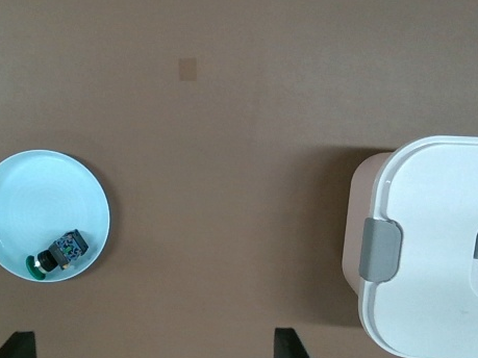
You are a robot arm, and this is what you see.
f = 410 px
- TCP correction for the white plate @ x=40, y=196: 0.190 metres to the left and 0.012 metres up
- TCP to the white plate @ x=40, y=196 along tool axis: 0.400 metres
